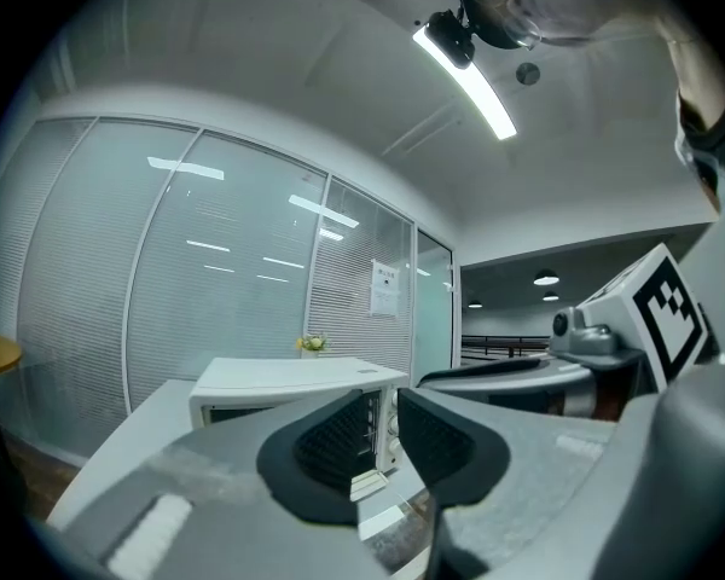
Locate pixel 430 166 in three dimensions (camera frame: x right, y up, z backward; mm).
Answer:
(962, 1813, -2258)

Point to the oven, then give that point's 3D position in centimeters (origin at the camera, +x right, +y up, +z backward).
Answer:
[293,383], at (-12.6, -16.6, -29.4)

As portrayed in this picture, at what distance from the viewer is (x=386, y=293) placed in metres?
1.606

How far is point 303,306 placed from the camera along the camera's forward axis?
118.8 centimetres

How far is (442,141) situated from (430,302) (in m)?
2.082

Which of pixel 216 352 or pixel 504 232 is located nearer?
pixel 216 352

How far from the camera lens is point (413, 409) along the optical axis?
9.0cm

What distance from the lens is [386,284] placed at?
1.618 meters

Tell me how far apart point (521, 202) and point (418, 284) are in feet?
6.105

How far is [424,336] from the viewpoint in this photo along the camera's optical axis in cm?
195.0

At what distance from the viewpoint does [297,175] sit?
126.0 centimetres

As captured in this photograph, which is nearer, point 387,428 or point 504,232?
point 387,428

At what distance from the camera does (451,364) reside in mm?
2182

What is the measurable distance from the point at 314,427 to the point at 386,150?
2392 mm

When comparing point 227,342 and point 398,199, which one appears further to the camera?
point 398,199

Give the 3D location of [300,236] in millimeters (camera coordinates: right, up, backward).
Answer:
(-437, 377, -1230)

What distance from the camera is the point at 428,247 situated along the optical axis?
7.028 ft

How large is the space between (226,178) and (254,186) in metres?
0.200
